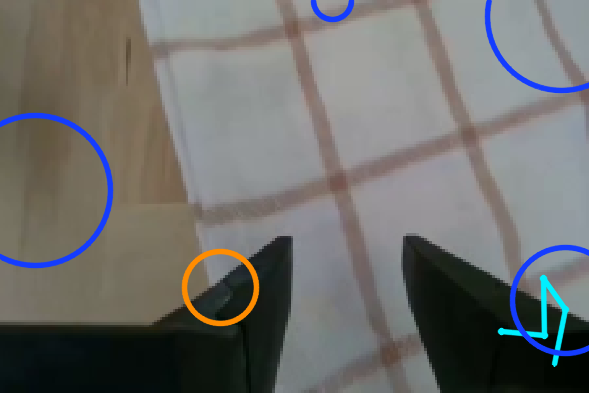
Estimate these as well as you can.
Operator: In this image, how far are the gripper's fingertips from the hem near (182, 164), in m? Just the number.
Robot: 0.070
